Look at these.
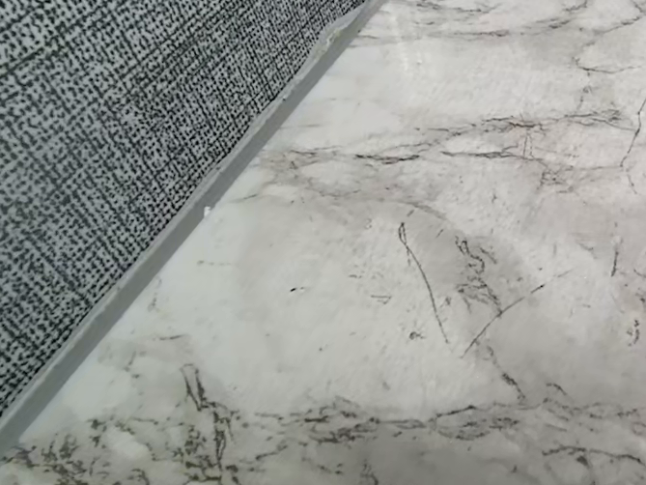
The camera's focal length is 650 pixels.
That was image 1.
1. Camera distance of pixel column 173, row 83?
Roughly 15.6 in
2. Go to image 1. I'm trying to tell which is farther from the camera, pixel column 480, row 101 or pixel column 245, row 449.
Pixel column 480, row 101
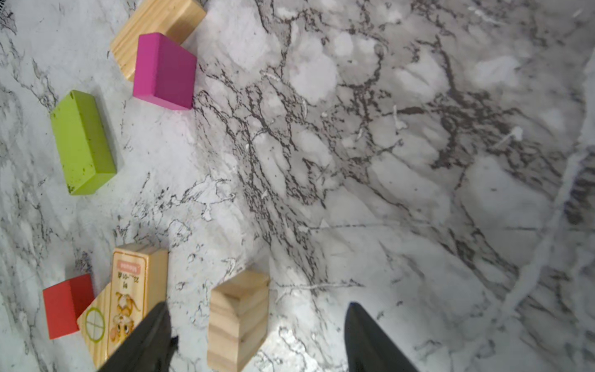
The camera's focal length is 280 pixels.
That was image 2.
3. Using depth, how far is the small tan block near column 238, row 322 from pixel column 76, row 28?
Roughly 9.1 in
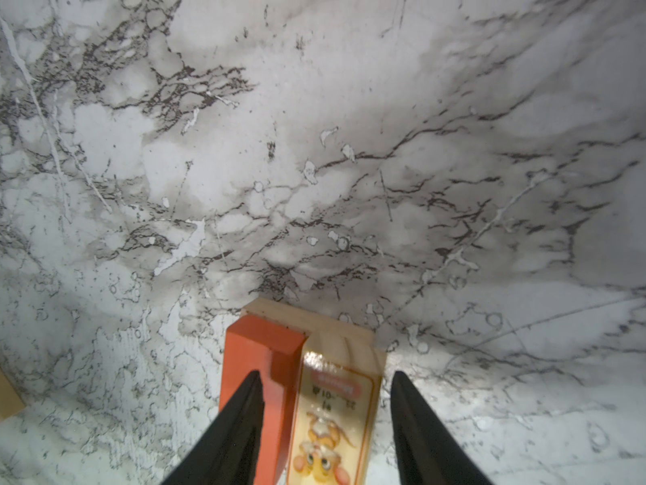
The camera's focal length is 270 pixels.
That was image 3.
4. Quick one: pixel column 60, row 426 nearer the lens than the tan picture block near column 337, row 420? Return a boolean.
False
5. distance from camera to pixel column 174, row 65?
Roughly 5.3 in
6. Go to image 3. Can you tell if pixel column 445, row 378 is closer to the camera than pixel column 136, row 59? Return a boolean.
True
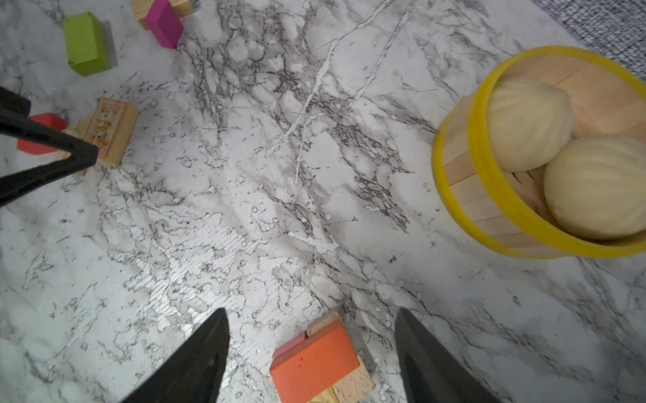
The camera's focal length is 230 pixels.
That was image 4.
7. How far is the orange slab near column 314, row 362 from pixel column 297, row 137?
Roughly 7.3 in
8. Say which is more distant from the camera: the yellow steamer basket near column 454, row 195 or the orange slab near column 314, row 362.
The yellow steamer basket
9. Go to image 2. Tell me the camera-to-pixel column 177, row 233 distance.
Roughly 6.1 in
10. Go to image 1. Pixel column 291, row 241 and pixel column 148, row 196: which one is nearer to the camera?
Pixel column 291, row 241
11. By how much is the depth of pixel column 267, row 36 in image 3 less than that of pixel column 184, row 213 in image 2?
1.5 in
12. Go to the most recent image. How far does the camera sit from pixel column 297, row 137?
Roughly 9.2 in
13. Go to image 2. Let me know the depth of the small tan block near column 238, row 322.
Roughly 4.4 in
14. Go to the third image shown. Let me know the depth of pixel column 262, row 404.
Roughly 3.8 in
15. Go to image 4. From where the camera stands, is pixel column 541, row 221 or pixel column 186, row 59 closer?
Pixel column 541, row 221
